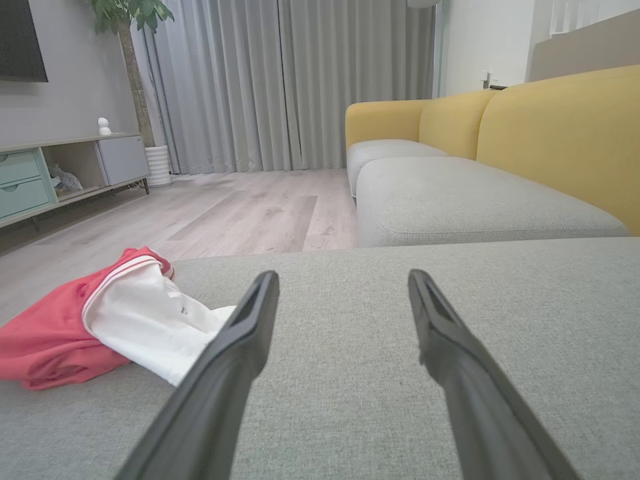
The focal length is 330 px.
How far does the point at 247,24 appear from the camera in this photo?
3.348 metres

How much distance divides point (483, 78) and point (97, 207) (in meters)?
2.939

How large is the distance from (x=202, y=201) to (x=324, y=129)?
1744mm

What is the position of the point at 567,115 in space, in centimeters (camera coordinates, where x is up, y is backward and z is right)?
(37.7, -93.2, 74.4)

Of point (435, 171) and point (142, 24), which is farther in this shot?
point (142, 24)

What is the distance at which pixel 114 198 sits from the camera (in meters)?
2.782

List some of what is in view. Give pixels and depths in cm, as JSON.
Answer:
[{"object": "low TV cabinet", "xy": [1, 186], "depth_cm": 162.0}]

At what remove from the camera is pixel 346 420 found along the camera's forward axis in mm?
203

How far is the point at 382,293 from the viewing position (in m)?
0.335

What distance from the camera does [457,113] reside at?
1.834 meters

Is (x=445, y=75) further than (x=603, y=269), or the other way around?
(x=445, y=75)

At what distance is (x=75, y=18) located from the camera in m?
2.547

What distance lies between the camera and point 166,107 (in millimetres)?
3636

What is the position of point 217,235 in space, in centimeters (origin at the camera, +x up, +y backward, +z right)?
(2.0, -174.0, -53.1)

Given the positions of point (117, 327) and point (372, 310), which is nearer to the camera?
point (117, 327)

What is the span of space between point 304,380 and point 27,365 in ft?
0.684

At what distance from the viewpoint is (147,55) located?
3476 mm

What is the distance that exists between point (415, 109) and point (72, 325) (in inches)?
112.03
